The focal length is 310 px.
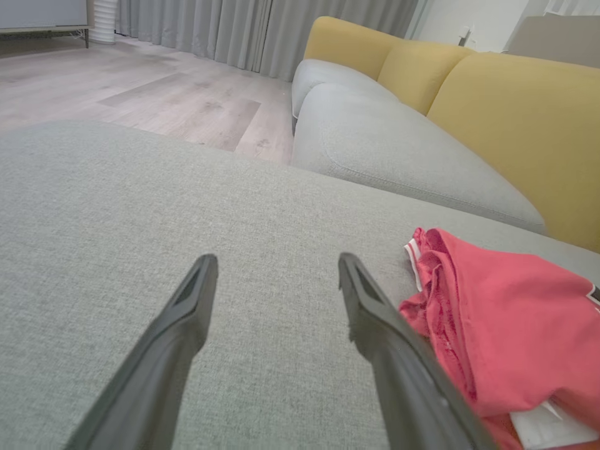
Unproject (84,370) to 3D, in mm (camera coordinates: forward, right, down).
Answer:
(141, -110, 74)

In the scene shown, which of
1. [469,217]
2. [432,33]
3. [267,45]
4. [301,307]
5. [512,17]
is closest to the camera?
[301,307]

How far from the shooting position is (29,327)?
0.149 m

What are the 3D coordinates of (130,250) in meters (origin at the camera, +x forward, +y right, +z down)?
(0.209, -0.121, 0.018)

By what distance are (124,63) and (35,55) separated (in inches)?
21.77

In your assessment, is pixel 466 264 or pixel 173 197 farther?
pixel 173 197

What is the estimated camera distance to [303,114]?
1248 millimetres

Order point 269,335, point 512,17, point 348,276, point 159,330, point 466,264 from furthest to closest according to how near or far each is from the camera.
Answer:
1. point 512,17
2. point 466,264
3. point 269,335
4. point 348,276
5. point 159,330

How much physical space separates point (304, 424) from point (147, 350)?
0.123m

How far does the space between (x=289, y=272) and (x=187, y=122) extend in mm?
1516

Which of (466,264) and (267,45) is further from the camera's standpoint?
(267,45)

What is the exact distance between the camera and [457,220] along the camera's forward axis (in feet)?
1.391

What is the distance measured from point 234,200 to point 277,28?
11.539 ft

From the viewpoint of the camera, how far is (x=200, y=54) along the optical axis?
3294 millimetres

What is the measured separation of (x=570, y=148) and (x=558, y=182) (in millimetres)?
85

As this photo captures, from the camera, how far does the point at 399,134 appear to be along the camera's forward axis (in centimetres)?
83.3

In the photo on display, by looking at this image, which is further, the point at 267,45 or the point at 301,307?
the point at 267,45

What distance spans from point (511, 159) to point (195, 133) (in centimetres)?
124.4

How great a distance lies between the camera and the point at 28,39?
6.818 ft

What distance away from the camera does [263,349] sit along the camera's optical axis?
0.585 ft

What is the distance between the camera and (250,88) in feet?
8.504

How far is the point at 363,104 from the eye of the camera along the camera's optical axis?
1067mm

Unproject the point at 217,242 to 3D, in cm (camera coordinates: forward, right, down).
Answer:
(24.1, -6.7, 1.4)
